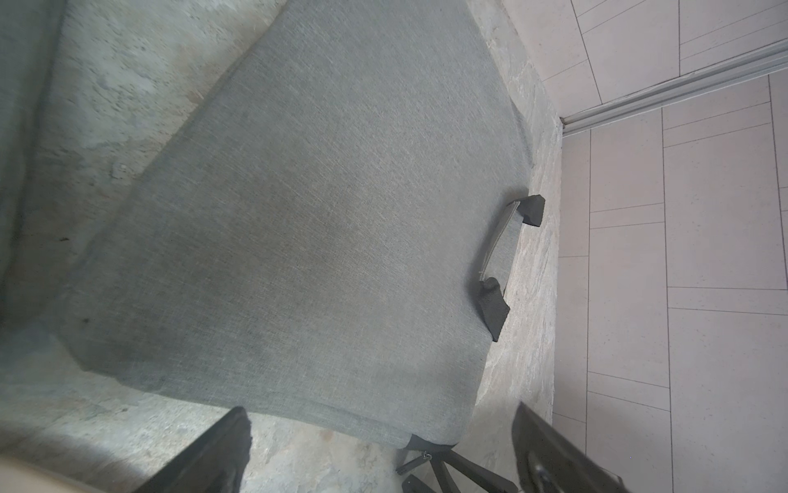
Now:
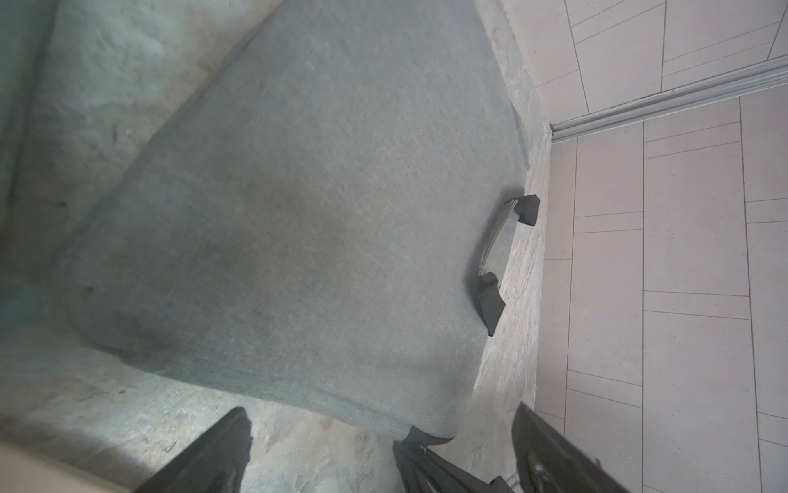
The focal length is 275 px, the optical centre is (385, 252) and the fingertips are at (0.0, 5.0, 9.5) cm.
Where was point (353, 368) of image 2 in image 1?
[348, 380]
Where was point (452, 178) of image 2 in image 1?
[448, 185]
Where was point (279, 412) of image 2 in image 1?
[278, 424]
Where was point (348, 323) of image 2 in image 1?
[340, 337]
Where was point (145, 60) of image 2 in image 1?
[137, 98]
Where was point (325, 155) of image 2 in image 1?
[312, 174]
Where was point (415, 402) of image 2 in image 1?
[414, 410]
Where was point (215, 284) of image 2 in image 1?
[205, 307]
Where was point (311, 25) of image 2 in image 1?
[294, 50]
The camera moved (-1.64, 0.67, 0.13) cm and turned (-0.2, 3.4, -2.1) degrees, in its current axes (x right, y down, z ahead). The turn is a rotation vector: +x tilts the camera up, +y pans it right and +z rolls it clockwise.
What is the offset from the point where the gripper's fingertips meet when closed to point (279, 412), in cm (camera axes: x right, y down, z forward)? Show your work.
Match in image 1: (278, 424)
Lens distortion: small
With the camera's turn undone = (278, 424) rotated by (0.2, -3.4, 2.1) degrees = (253, 423)
Parallax in x = 253 - 279 = -26 px
Pixels from centre = 253 - 385 = -132 px
Depth = (focal length * move right - pixels from centre * move ahead) / parallax = (275 * (-1.64) - (-132) * 0.13) / (-26) = (-451 - (-17.16)) / (-26) = -433.84 / (-26) = 16.7 cm
Right of the camera ≈ -6.4 cm
Down from the camera ≈ 9.1 cm
Offset = (right, down, depth) - fingertips = (-6.4, 9.1, 16.7) - (0.0, 5.0, 9.5) = (-6.4, 4.1, 7.2) cm
Is that point where the fingertips would close? no
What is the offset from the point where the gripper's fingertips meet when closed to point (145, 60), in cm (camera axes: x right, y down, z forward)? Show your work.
Match in image 1: (137, 98)
Lens distortion: small
With the camera's turn undone = (137, 98) rotated by (0.2, -3.4, 2.1) degrees = (111, 78)
Parallax in x = 111 - 145 = -34 px
Pixels from centre = 111 - 385 = -274 px
Depth = (focal length * move right - pixels from centre * move ahead) / parallax = (275 * (-1.64) - (-274) * 0.13) / (-34) = (-451 - (-35.62)) / (-34) = -415.38 / (-34) = 12.2 cm
Right of the camera ≈ -10.7 cm
Down from the camera ≈ -8.0 cm
Offset = (right, down, depth) - fingertips = (-10.7, -8.0, 12.2) - (0.0, 5.0, 9.5) = (-10.7, -13.0, 2.7) cm
Is that point where the fingertips would close? no
